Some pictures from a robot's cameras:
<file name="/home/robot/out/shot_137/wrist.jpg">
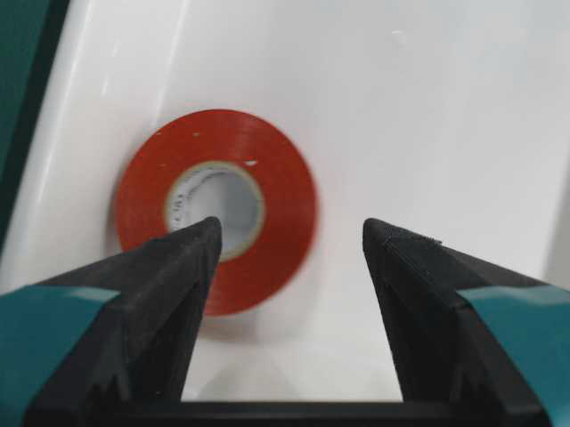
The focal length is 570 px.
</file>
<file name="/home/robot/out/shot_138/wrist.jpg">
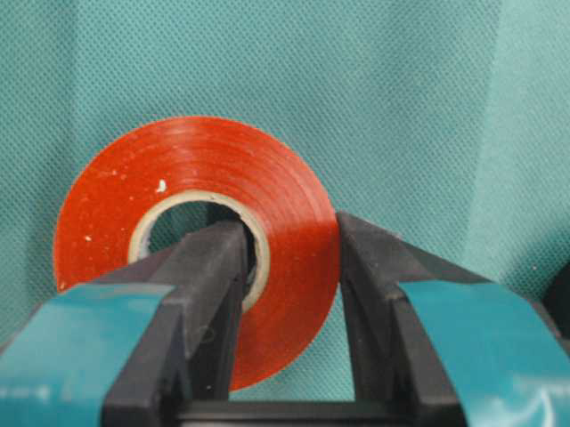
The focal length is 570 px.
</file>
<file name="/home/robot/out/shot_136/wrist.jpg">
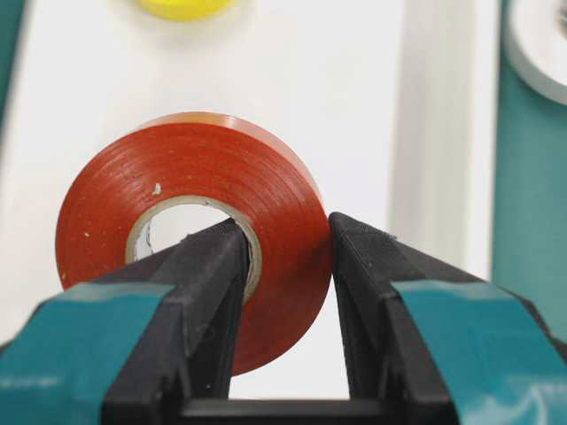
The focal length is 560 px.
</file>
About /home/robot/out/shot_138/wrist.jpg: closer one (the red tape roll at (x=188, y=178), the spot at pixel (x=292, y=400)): the red tape roll at (x=188, y=178)
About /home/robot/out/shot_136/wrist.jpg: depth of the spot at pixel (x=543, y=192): 262mm
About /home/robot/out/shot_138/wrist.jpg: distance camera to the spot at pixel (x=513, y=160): 165mm
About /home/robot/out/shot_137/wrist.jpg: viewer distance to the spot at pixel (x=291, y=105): 214mm
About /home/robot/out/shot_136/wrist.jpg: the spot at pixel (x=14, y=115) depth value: 283mm
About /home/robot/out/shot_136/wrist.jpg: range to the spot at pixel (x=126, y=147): 134mm
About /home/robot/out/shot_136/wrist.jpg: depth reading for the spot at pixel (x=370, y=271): 112mm
